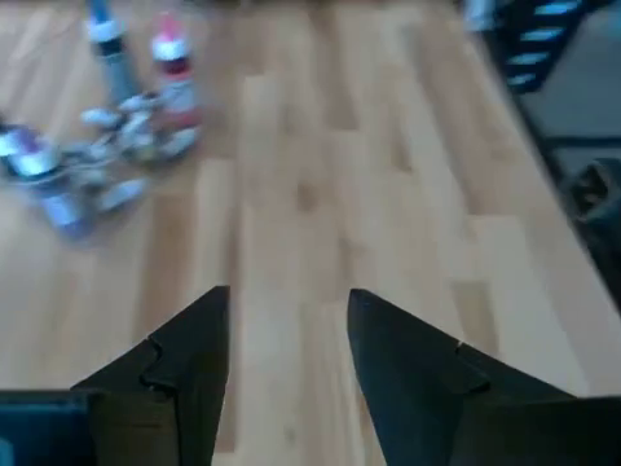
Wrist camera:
**Along the direction of approach, how far does the small red bottle lie ahead of the tips? Answer in a sentence.**
Along the tool axis, the small red bottle sits beyond the tool tip by 381 mm.

**How do I reposition the tool tip sideways and up or down so it's aimed at the small red bottle? Answer in a sentence.**
In the wrist camera view, aligning the jaws with the small red bottle takes a move of 97 mm to the left and 42 mm up.

